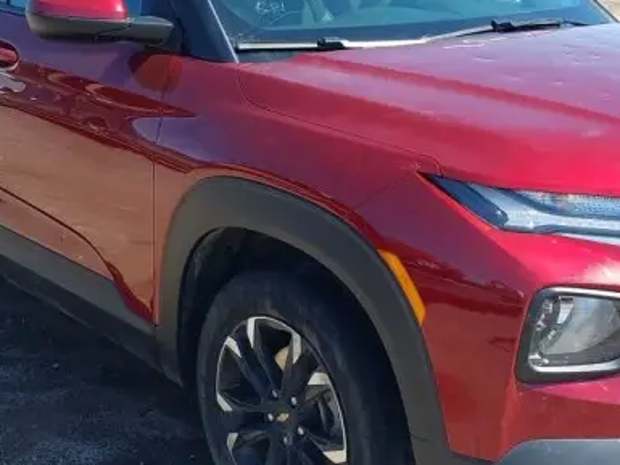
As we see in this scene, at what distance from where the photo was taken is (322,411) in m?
2.97

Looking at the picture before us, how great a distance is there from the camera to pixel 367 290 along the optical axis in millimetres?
2654

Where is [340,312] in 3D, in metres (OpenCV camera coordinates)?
(0.07, 0.20, 2.84)

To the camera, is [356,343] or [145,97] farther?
[145,97]

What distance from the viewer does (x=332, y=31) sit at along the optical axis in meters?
3.39

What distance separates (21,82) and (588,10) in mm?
1946

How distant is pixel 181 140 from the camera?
10.5ft

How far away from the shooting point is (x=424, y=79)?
300cm

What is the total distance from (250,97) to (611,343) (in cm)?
115

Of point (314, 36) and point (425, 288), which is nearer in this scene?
point (425, 288)

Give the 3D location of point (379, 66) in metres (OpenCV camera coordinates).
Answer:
(0.19, -0.45, 3.13)

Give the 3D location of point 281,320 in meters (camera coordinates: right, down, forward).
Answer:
(-0.07, 0.23, 2.96)

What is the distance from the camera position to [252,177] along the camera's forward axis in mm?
2964

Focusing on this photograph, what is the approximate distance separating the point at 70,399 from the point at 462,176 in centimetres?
224

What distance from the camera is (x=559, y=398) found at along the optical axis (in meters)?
2.47

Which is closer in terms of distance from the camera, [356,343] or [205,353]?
[356,343]

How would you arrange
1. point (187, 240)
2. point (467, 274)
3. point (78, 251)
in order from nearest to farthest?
point (467, 274) → point (187, 240) → point (78, 251)

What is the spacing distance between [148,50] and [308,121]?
71cm

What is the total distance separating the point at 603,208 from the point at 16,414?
2.47 m

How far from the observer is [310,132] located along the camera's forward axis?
2.86 metres

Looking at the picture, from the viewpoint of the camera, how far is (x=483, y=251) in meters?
2.45

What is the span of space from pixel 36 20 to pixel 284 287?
1146 millimetres

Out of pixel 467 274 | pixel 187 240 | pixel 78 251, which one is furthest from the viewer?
pixel 78 251
